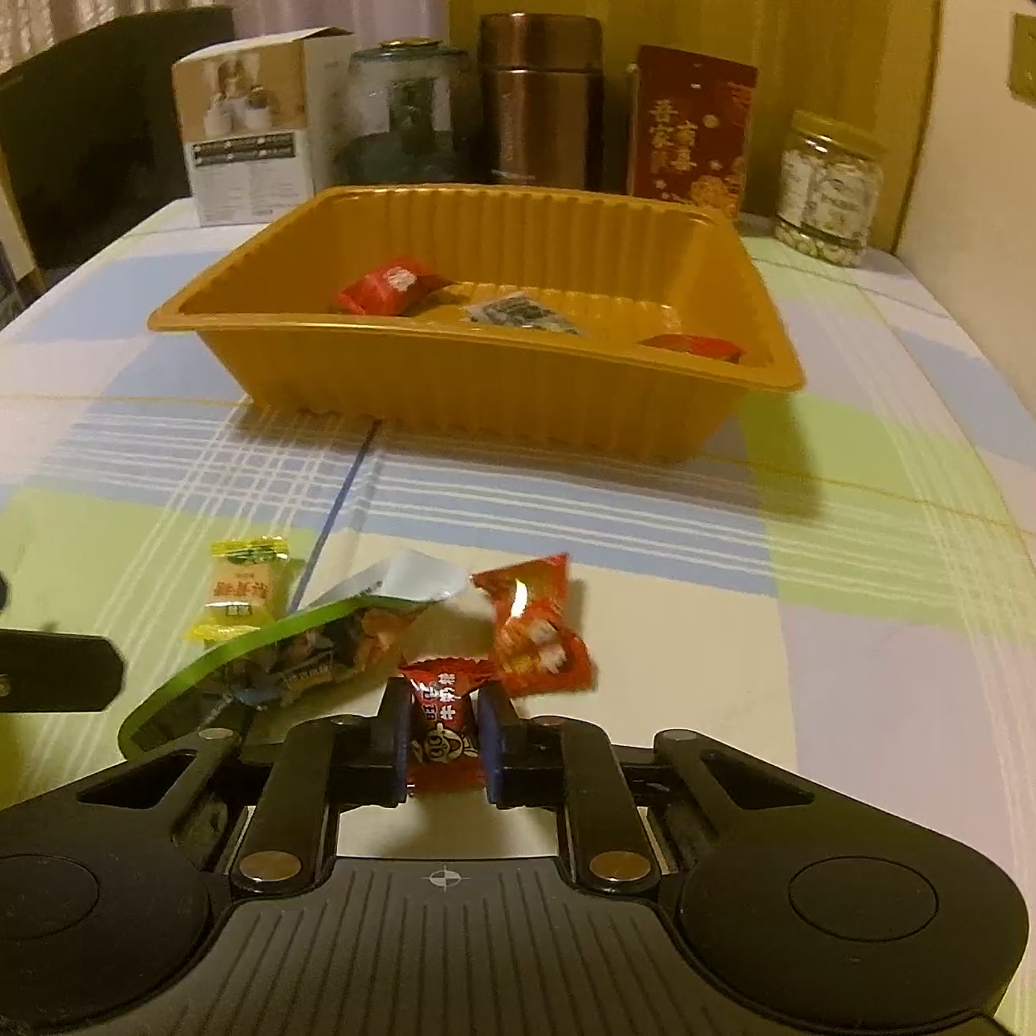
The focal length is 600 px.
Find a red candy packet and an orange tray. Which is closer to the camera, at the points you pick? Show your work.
Red candy packet: pixel (535, 656), depth: about 17.2 cm
Orange tray: pixel (629, 268), depth: about 33.2 cm
Compare the depths: 17.2 < 33.2
Closer to the camera: red candy packet
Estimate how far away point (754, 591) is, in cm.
19.9
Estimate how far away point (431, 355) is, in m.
0.218
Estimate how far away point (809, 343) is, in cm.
31.9
